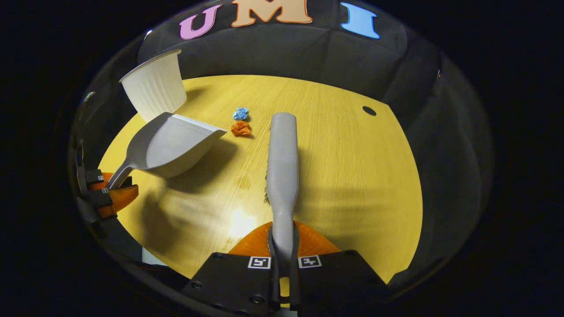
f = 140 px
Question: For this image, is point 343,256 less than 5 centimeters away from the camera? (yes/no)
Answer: No

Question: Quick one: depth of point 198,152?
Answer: 20.7 centimeters

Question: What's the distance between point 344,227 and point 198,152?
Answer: 28.6 centimeters

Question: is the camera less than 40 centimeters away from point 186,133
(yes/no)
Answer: Yes

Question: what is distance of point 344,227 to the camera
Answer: 20.2 centimeters

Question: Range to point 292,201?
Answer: 12.0 centimeters

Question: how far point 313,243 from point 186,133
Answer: 31.7 centimeters

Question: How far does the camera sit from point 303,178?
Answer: 25.0 centimeters

